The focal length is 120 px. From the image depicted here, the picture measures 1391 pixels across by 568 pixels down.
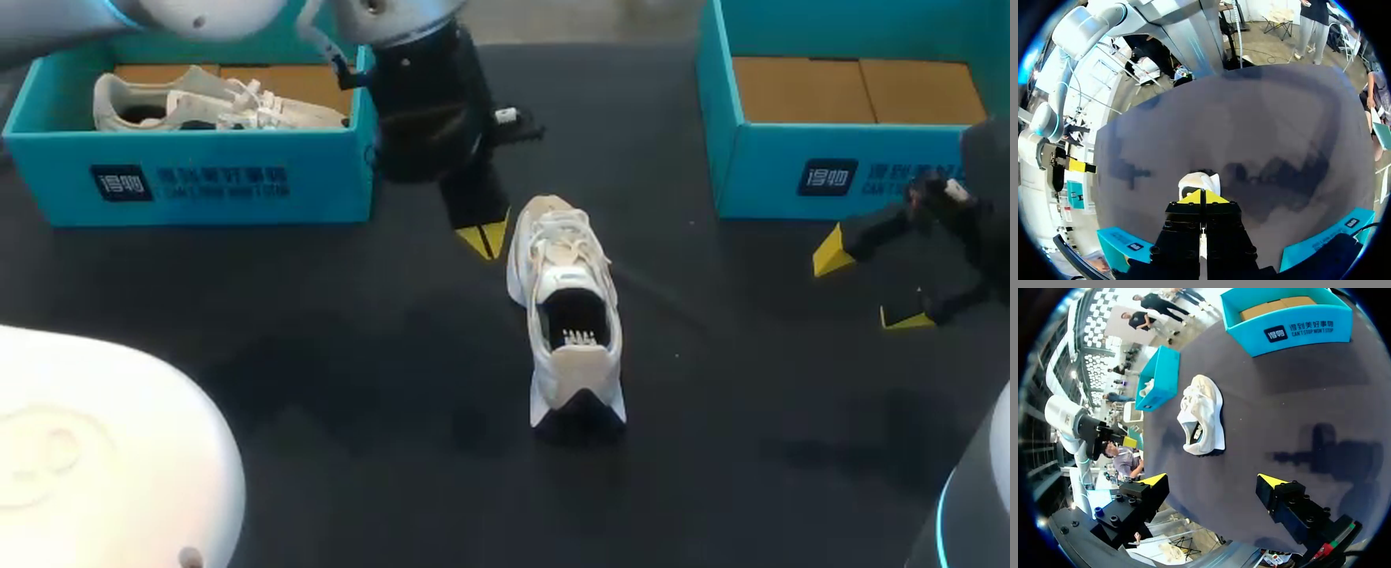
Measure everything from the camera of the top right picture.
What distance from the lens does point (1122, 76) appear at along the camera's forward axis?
94.05 inches

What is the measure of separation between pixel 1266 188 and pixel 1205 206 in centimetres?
27.3

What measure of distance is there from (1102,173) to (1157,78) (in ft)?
5.77

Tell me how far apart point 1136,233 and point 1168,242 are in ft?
1.81

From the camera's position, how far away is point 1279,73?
0.35 meters

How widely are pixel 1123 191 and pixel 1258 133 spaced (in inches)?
23.36

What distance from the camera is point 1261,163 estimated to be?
0.31m

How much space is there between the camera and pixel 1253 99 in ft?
1.18

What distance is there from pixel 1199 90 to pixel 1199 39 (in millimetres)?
344

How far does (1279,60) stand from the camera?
115.2 cm

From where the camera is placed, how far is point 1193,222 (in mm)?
68

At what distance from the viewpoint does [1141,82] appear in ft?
5.84

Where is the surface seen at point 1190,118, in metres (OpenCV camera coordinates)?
(-0.044, -0.082, 0.415)

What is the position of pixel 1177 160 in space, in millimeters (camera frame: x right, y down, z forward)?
(-88, 59, 394)

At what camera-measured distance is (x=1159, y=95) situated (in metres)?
0.50

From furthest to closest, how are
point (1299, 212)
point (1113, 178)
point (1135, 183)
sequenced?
point (1113, 178)
point (1135, 183)
point (1299, 212)

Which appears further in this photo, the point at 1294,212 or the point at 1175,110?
the point at 1175,110

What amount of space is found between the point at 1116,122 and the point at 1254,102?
0.71 metres

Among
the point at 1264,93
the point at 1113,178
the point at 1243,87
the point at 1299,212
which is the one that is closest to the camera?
the point at 1299,212

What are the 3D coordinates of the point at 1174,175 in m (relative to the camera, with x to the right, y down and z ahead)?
(-0.095, 0.108, 0.384)

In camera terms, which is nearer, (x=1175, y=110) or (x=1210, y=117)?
(x=1210, y=117)

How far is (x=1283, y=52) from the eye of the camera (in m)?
1.16

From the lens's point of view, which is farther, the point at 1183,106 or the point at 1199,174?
the point at 1183,106
